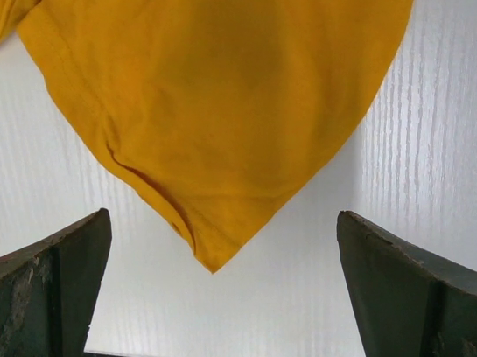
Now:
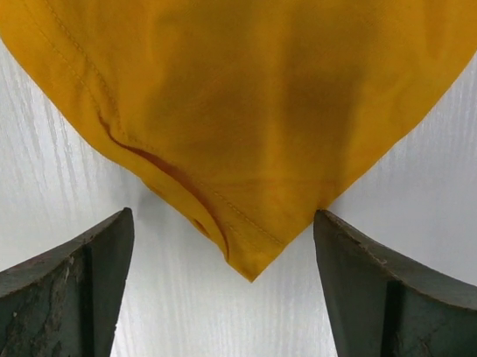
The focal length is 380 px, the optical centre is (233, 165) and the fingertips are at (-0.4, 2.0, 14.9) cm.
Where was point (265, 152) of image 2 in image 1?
[222, 175]
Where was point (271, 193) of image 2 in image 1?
[228, 206]
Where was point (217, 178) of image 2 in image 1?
[189, 193]
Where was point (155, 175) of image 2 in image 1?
[145, 188]
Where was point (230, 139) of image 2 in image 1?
[197, 164]
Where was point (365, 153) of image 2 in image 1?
[292, 180]
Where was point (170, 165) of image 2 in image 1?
[155, 182]
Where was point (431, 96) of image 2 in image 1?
[338, 138]
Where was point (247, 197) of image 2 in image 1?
[210, 208]
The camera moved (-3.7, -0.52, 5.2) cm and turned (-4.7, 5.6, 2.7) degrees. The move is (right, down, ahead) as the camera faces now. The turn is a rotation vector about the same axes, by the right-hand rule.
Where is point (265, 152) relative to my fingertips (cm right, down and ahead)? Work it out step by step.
In image 1: (222, 175)
Lens distortion: small
With the camera's turn undone = (222, 175) rotated by (4.7, -5.6, -2.7) degrees = (184, 145)
Disparity in x = 184 - 265 = -81 px
Pixels from centre = 184 - 233 = -49 px
Depth = (focal length * move right - pixels from centre * move ahead) / disparity = (380 * (-3.7) - (-49) * 5.2) / (-81) = (-1406 - (-254.8)) / (-81) = -1151.2 / (-81) = 14.2 cm
Right of the camera = (x - centre x) * depth / focal length = (265 - 233) * 14.2 / 380 = 1.2 cm
Down from the camera = (y - centre y) * depth / focal length = (152 - 165) * 14.2 / 380 = -0.5 cm
Offset = (right, down, depth) - fingertips = (1.2, -0.5, 14.2) - (-0.4, 2.0, 14.9) = (1.6, -2.5, -0.7) cm
Would closing now pinch that exact spot? no
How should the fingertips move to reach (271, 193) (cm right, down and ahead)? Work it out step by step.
In image 1: (228, 206)
Lens distortion: small
With the camera's turn undone = (228, 206) rotated by (4.7, -5.6, -2.7) degrees = (192, 176)
Disparity in x = 192 - 271 = -79 px
Pixels from centre = 192 - 233 = -41 px
Depth = (focal length * move right - pixels from centre * move ahead) / disparity = (380 * (-3.7) - (-41) * 5.2) / (-79) = (-1406 - (-213.2)) / (-79) = -1192.8 / (-79) = 15.1 cm
Right of the camera = (x - centre x) * depth / focal length = (271 - 233) * 15.1 / 380 = 1.5 cm
Down from the camera = (y - centre y) * depth / focal length = (193 - 165) * 15.1 / 380 = 1.1 cm
Offset = (right, down, depth) - fingertips = (1.5, 1.1, 15.1) - (-0.4, 2.0, 14.9) = (1.9, -0.9, 0.2) cm
Would closing now pinch that exact spot? maybe
